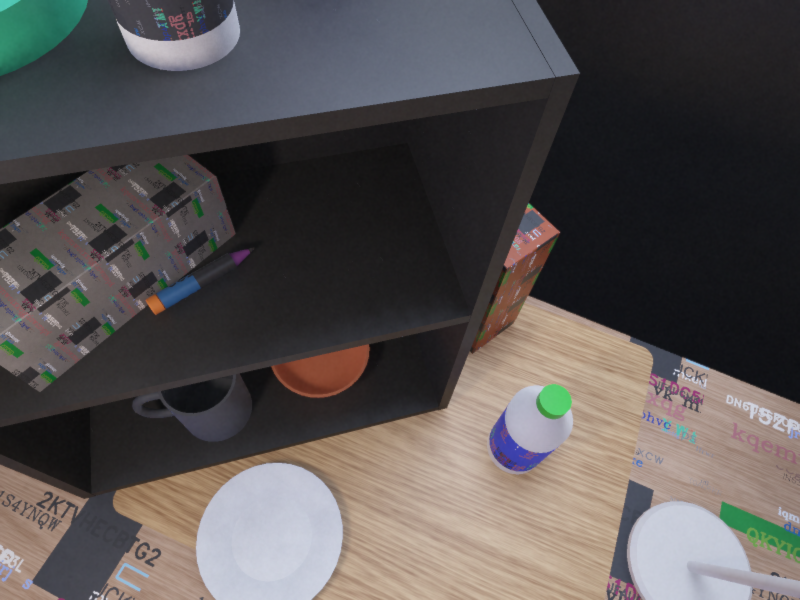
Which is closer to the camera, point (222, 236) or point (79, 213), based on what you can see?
point (79, 213)

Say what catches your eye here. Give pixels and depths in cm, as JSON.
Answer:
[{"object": "plate", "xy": [269, 535], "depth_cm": 61.2}, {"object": "marker", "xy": [196, 280], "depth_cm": 45.9}]

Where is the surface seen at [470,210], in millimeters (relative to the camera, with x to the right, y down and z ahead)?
(52, -66, 419)

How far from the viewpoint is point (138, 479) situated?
62.5 cm

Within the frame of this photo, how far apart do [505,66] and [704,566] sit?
0.55 m

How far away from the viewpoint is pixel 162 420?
657 mm

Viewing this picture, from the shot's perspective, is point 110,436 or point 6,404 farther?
point 110,436

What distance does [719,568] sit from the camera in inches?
21.28

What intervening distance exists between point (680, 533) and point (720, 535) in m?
0.04

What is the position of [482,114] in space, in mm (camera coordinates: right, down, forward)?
(52, -116, 358)

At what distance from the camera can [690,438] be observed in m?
0.69

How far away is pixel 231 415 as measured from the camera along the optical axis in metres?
0.61

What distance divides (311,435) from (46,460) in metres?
0.26

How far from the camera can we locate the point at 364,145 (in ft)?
1.80

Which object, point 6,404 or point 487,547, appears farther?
point 487,547

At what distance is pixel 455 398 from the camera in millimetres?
701

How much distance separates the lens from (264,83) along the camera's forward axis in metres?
0.25

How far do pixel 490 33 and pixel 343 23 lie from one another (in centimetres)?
7.1
